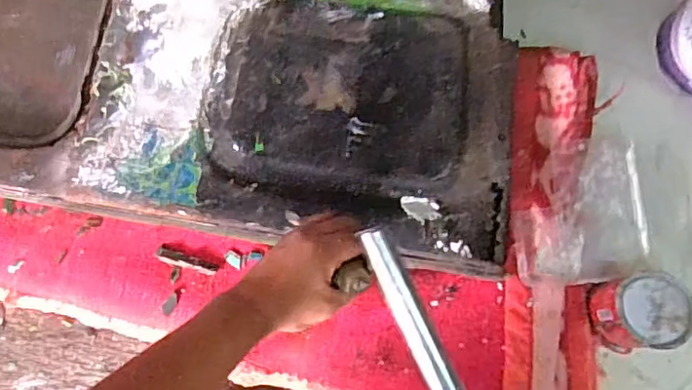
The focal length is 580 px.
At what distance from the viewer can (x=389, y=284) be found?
0.475 m

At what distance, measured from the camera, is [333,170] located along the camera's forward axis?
0.625m

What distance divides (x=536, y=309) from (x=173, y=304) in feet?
1.261

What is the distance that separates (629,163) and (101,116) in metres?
0.594

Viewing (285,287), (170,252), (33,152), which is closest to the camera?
(285,287)

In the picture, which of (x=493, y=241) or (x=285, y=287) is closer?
(x=285, y=287)

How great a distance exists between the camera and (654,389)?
676 millimetres

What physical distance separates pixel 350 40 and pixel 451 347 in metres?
0.354

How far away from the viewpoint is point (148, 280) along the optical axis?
0.626 meters

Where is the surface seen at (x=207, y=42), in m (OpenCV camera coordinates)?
(-0.163, -0.178, 0.645)

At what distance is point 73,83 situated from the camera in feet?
2.069

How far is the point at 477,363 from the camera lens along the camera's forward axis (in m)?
0.648

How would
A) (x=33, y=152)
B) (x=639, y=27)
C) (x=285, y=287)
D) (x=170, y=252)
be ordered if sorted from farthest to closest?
(x=639, y=27), (x=170, y=252), (x=33, y=152), (x=285, y=287)

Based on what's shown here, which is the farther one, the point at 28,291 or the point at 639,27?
the point at 639,27

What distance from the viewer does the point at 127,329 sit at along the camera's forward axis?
635mm

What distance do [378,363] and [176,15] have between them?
45.3 centimetres

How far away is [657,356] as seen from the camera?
68.0cm

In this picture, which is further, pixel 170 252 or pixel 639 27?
pixel 639 27

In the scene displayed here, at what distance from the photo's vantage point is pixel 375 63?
66.2 cm

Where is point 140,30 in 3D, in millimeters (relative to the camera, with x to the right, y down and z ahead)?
(-241, -193, 636)

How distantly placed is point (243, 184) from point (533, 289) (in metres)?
0.322

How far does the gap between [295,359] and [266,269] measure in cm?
20.5

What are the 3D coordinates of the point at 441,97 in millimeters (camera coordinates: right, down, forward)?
(100, -109, 659)
